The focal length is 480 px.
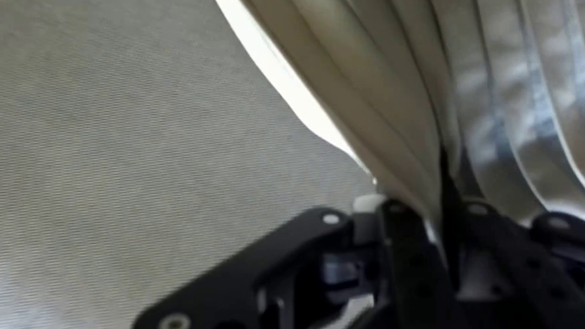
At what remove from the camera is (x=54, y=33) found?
25.5 centimetres

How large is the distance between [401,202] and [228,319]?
2.46 inches

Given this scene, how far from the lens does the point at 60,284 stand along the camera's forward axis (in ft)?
0.762

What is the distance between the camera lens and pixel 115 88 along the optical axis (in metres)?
0.251

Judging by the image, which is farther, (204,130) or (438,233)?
(204,130)

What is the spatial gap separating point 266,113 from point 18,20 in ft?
0.448

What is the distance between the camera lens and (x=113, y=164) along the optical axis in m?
0.238

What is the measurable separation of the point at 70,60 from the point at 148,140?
5.8 centimetres

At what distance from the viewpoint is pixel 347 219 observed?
0.126 m

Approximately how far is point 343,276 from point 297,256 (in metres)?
0.021

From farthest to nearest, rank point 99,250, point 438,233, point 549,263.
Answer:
point 99,250 → point 438,233 → point 549,263

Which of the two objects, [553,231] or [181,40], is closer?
[553,231]

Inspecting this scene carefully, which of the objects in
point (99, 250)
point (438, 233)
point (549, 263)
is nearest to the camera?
point (549, 263)

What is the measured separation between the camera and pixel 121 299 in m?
0.232

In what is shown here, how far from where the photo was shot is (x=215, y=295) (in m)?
0.094

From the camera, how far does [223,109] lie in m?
0.254

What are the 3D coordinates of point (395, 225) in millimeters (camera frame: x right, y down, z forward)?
(25, 15, 119)

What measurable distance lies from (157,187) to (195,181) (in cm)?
1.8

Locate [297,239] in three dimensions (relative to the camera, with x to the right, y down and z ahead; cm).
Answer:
(0.1, 1.7, 11.2)

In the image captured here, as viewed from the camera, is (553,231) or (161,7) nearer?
(553,231)

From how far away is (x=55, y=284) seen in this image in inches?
9.13

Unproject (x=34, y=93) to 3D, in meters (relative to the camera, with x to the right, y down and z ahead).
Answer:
(-0.126, -0.035, 0.242)

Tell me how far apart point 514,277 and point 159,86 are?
8.09 inches
